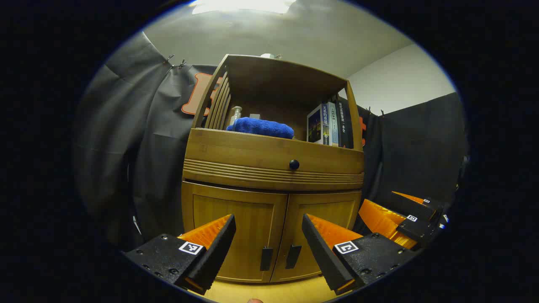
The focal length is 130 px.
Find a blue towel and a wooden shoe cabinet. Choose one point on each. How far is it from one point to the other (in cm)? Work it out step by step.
Blue towel: pixel (261, 128), depth ≈ 35.6 cm
Wooden shoe cabinet: pixel (273, 151), depth ≈ 31.8 cm
Offset across the image ≈ 7.9 cm
Depth offset = 35.6 - 31.8 = 3.8 cm
Total distance = sqrt(offset across the image^2 + depth offset^2) = sqrt(7.9^2 + 3.8^2) = 8.8 cm
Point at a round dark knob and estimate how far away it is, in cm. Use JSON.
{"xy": [294, 165], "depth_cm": 30.8}
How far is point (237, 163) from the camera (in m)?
0.301
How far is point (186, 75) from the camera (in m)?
0.634
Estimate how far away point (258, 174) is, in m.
0.303
